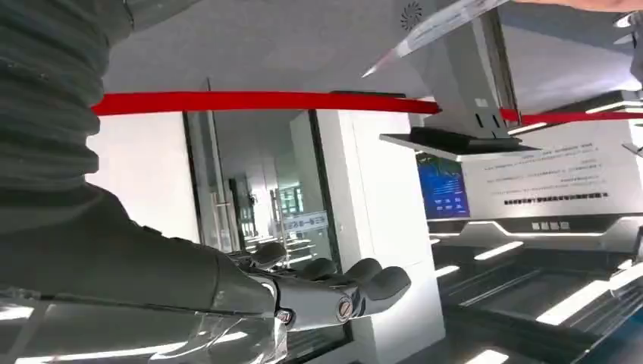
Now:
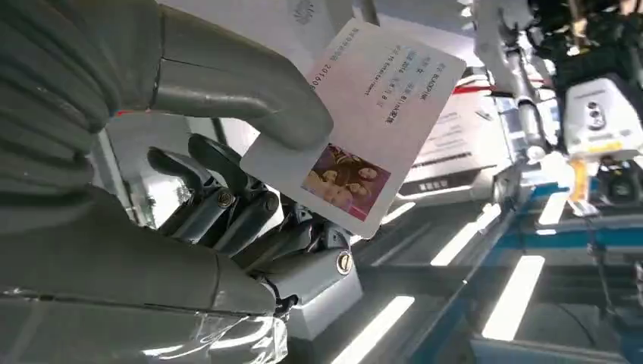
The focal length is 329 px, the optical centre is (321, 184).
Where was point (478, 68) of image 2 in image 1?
[631, 93]
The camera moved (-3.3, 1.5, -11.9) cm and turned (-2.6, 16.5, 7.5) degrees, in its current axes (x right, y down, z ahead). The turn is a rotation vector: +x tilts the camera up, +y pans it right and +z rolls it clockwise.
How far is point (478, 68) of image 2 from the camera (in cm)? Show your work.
Match in image 1: (631, 93)
Lens distortion: small
Without the rotation = (631, 93) rotated by (2.6, -16.5, -7.5) degrees = (478, 67)
Parallax in y = 67 − 68 = -1 px, too small to triangulate
Depth by eye ≈ 669.3 cm
